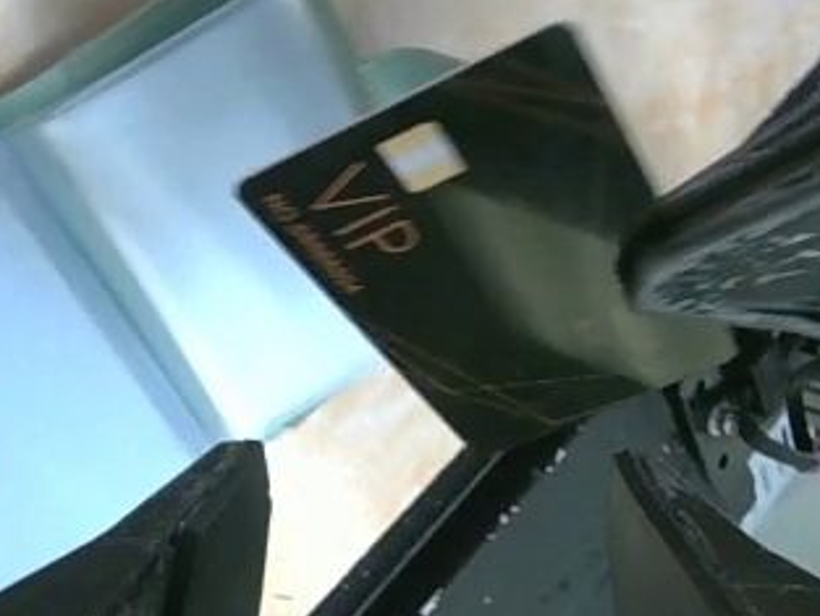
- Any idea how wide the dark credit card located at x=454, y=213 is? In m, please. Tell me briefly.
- 0.051 m or so.
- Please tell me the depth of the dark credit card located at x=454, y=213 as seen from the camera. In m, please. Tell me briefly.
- It's 0.168 m away.
